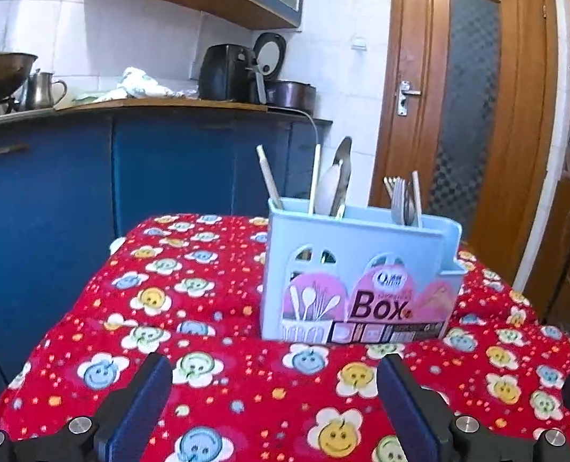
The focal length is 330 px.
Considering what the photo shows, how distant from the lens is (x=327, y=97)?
64.63 inches

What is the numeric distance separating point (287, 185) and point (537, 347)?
1.261 metres

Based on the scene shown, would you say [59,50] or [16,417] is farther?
[59,50]

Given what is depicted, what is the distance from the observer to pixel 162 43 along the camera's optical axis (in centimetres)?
119.8

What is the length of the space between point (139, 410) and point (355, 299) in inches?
8.30

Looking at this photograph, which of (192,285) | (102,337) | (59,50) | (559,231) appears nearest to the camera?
(102,337)

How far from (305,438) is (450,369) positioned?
14.4cm

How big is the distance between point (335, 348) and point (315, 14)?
5.964 ft

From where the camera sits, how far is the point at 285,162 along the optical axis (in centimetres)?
138.2

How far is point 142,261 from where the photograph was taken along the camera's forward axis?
36.9 centimetres

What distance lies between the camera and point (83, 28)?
0.857 metres

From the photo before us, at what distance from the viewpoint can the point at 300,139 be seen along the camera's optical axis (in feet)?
4.777

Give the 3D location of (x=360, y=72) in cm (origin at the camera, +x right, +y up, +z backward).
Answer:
(38.3, 82.2, -152.6)

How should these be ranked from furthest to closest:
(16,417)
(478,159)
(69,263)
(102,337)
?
(478,159)
(69,263)
(102,337)
(16,417)

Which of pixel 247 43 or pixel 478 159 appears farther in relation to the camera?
pixel 247 43

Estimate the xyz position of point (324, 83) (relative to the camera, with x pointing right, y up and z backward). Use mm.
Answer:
(212, 791, -1623)

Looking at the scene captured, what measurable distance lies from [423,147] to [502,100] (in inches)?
19.12

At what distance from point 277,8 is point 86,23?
2.918ft

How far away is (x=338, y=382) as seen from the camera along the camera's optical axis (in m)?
0.221

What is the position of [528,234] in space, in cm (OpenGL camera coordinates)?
(120.3, 2.1, -130.7)

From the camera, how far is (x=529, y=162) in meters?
1.238

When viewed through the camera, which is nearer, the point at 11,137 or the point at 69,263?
the point at 11,137

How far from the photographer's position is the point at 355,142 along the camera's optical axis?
163.8 cm
